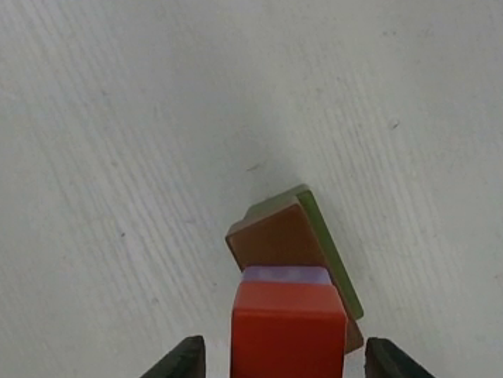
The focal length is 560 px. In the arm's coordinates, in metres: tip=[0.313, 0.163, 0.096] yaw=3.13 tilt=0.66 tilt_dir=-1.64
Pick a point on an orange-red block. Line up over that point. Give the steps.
Orange-red block: pixel (285, 347)
Spot straight below the gripper: (290, 336)
Gap right in the picture: about -0.002 m
Gap up in the picture: about -0.001 m
Picture right, in the arm's axes = (cos(yaw), sin(yaw)) = (cos(3.13), sin(3.13)) = (-1.000, 0.012)
Picture up, in the arm's axes = (-sin(yaw), cos(yaw)) = (-0.012, -1.000)
Move = gap right * picture right + gap up * picture up = -0.002 * (-1.000, 0.012) + (-0.001) * (-0.012, -1.000) = (0.002, 0.001) m
New position = tip + move = (0.313, 0.163) + (0.002, 0.001) = (0.315, 0.164) m
Distance to move = sqrt(0.002^2 + 0.001^2) = 0.002 m
Lined up to begin with (within 0.02 m)? 0.002 < 0.02, so yes
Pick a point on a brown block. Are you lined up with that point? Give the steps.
Brown block: pixel (278, 227)
Spot straight below the gripper: (290, 336)
Gap right in the picture: about -0.003 m
Gap up in the picture: about 0.021 m
Picture right, in the arm's axes = (cos(yaw), sin(yaw)) = (cos(3.13), sin(3.13)) = (-1.000, 0.012)
Picture up, in the arm's axes = (-sin(yaw), cos(yaw)) = (-0.012, -1.000)
Move = gap right * picture right + gap up * picture up = -0.003 * (-1.000, 0.012) + 0.021 * (-0.012, -1.000) = (0.003, -0.021) m
New position = tip + move = (0.313, 0.163) + (0.003, -0.021) = (0.316, 0.142) m
Distance to move = sqrt(0.003^2 + (-0.021)^2) = 0.021 m
Lined up (within 0.02 m)? 0.021 >= 0.02, so no
